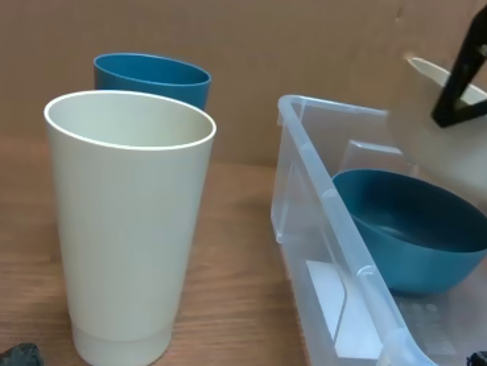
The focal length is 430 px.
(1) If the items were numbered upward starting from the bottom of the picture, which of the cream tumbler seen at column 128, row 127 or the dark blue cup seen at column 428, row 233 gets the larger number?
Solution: The cream tumbler
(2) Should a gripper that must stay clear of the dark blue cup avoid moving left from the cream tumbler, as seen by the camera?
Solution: No
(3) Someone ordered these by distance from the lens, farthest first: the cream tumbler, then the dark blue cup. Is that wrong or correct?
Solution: Wrong
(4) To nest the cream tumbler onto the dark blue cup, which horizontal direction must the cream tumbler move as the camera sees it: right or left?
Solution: Right
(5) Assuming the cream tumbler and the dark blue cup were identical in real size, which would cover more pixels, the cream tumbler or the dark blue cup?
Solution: The cream tumbler
